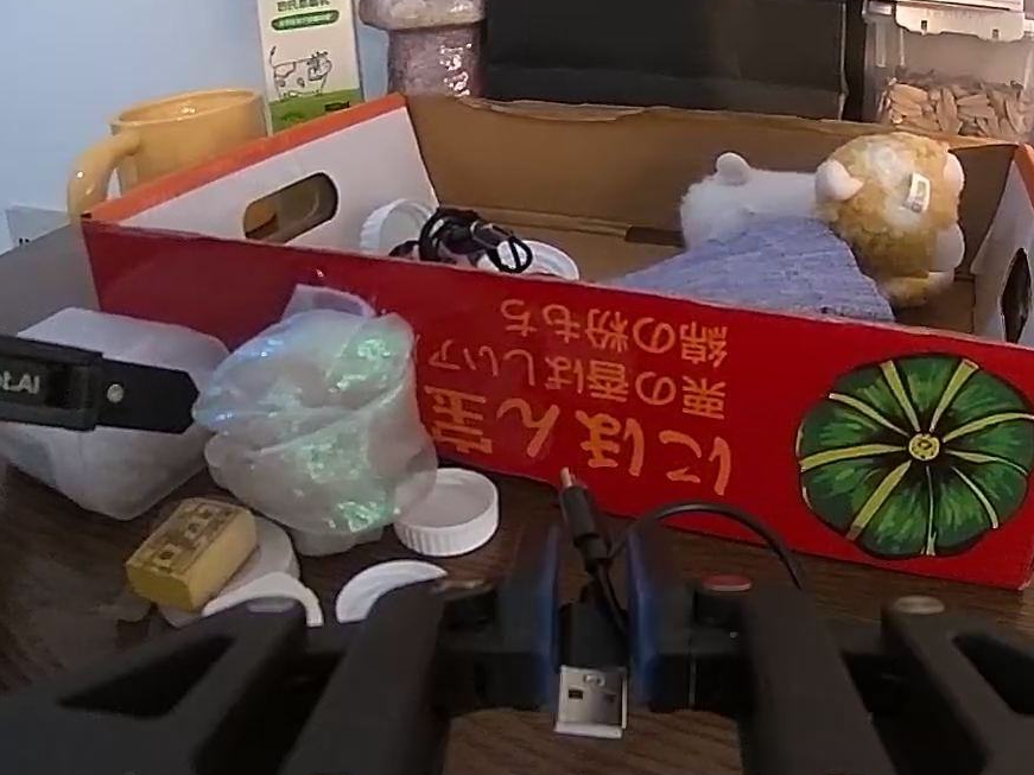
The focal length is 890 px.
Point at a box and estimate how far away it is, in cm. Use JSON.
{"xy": [589, 381], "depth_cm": 22.5}
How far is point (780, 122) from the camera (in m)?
0.400
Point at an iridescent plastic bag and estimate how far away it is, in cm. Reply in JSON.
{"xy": [316, 417], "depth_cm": 20.7}
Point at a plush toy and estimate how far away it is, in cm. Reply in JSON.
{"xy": [874, 203], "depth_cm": 29.5}
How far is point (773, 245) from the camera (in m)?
0.308
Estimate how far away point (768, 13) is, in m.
0.522
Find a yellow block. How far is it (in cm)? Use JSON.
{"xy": [191, 553], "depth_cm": 19.4}
